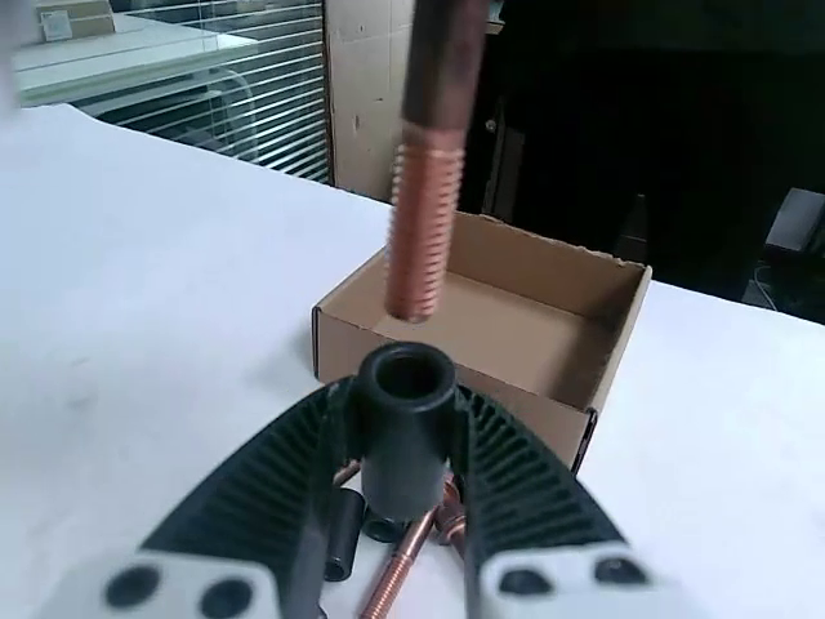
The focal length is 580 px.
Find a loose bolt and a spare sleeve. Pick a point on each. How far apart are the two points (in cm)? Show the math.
Loose bolt: pixel (391, 584), depth ≈ 23.3 cm
Spare sleeve: pixel (339, 548), depth ≈ 23.5 cm
Offset across the image ≈ 2.5 cm
Depth offset = 23.5 - 23.3 = 0.2 cm
Total distance = √(offset across the image² + depth offset²) = √(2.5² + 0.2²) = 2.5 cm
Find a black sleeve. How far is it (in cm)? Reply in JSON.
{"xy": [405, 457], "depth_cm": 12.3}
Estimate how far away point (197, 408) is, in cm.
30.9
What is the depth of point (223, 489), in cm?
9.4
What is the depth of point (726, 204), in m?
0.790
